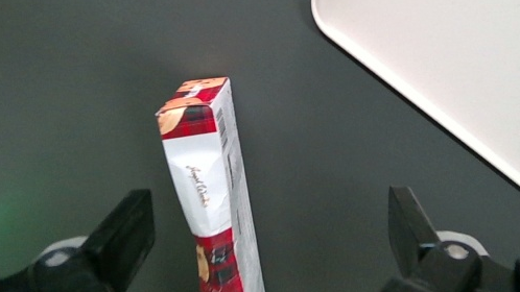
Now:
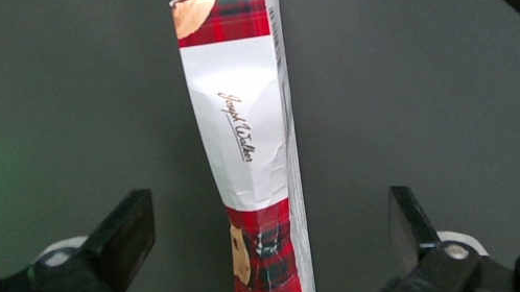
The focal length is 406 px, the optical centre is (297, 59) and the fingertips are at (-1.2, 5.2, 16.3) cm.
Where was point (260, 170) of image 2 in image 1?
[213, 212]
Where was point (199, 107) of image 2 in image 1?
[175, 174]
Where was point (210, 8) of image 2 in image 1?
[180, 117]
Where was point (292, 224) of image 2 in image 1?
[238, 242]
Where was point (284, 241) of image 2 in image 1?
[229, 254]
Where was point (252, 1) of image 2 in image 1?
[205, 112]
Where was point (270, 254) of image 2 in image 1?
[220, 263]
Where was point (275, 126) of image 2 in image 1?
[221, 185]
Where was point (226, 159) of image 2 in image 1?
[192, 205]
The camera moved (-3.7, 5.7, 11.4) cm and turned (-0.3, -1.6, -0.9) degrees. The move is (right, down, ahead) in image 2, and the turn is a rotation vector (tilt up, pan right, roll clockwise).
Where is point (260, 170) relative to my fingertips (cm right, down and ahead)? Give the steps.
In image 1: (213, 212)
Lens distortion: small
With the camera's turn undone = (213, 212) rotated by (0.3, 1.6, 0.9) degrees = (223, 208)
Disparity in y = 208 − 170 = 38 px
Pixels from centre = 208 − 59 = 149 px
Depth = (focal length × move down − pixels from centre × move ahead) ÷ disparity = (406 × 5.7 − 149 × 11.4) ÷ 38 = (2314.2 − 1698.6) ÷ 38 = 615.6 ÷ 38 = 16.2 cm
Right of the camera = (x − centre x) × depth ÷ focal length = (260 − 297) × 16.2 ÷ 406 = -1.5 cm
Down from the camera = (y − centre y) × depth ÷ focal length = (170 − 59) × 16.2 ÷ 406 = 4.4 cm
From the fingertips = (right, down, depth) − fingertips = (-1.5, 4.4, 16.2) − (-1.2, 5.2, 16.3) = (-0.3, -0.8, -0.1) cm
Between the fingers? yes
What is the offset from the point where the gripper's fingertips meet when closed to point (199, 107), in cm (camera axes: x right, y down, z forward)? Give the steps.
In image 1: (175, 174)
Lens distortion: small
With the camera's turn undone = (175, 174) rotated by (0.3, 1.6, 0.9) degrees = (186, 169)
Disparity in y = 169 − 107 = 62 px
Pixels from centre = 169 − 59 = 110 px
Depth = (focal length × move down − pixels from centre × move ahead) ÷ disparity = (406 × 5.7 − 110 × 11.4) ÷ 62 = (2314.2 − 1254) ÷ 62 = 1060.2 ÷ 62 = 17.1 cm
Right of the camera = (x − centre x) × depth ÷ focal length = (199 − 297) × 17.1 ÷ 406 = -4.1 cm
Down from the camera = (y − centre y) × depth ÷ focal length = (107 − 59) × 17.1 ÷ 406 = 2.0 cm
From the fingertips = (right, down, depth) − fingertips = (-4.1, 2.0, 17.1) − (-1.2, 5.2, 16.3) = (-2.9, -3.2, 0.8) cm
Between the fingers? no
